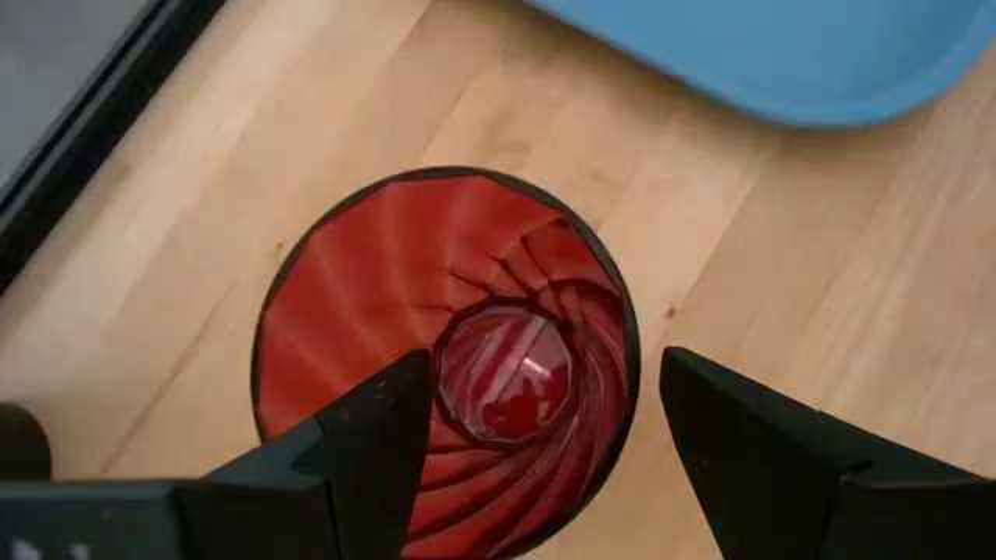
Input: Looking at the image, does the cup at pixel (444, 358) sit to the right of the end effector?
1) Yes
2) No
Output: 2
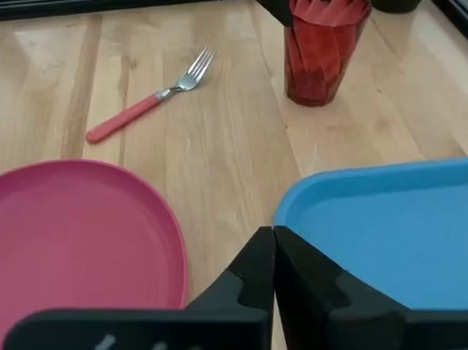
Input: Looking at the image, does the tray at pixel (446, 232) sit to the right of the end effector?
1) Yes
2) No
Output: 1
